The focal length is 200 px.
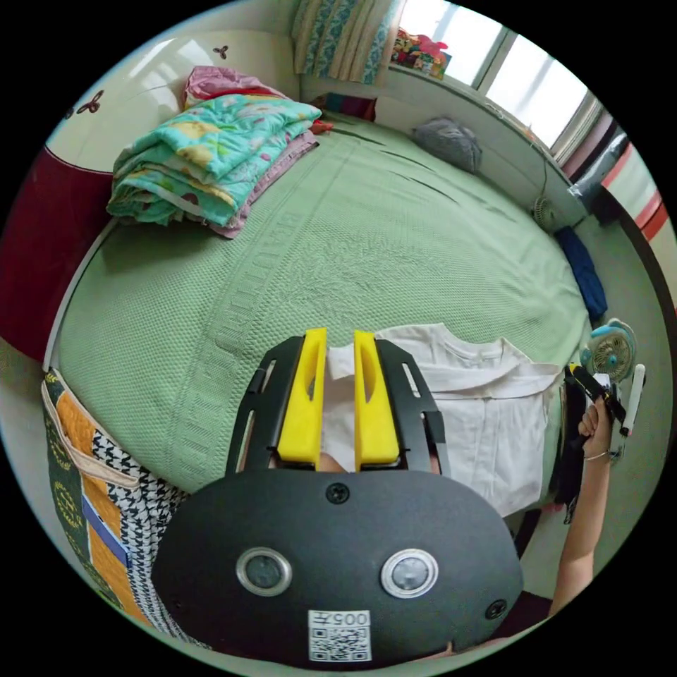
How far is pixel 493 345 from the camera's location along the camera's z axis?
0.33m

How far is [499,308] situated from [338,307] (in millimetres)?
376

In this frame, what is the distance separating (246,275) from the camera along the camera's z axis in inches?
11.35

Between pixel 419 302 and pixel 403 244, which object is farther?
pixel 403 244

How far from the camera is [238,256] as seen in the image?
29.8cm

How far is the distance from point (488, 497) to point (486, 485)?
0.04 meters

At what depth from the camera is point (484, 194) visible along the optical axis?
24.63 inches

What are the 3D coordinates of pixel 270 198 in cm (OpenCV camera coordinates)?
(-16.1, -32.6, 35.8)

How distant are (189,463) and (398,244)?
51.5 centimetres

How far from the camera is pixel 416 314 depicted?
31.0 centimetres

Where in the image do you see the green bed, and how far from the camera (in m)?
(338, 233), 0.347 m

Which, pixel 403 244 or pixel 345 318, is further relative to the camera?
pixel 403 244

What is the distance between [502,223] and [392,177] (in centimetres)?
51.3

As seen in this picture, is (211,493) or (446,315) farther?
(446,315)

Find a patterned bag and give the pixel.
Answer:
[92,493]

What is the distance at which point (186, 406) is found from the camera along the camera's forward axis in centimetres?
21.7

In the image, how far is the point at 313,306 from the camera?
292 mm

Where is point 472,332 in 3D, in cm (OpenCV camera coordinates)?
(24.6, -2.2, 32.7)

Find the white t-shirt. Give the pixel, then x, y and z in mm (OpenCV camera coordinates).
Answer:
(486, 416), at (257, 129, 286)

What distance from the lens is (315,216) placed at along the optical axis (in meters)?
0.35
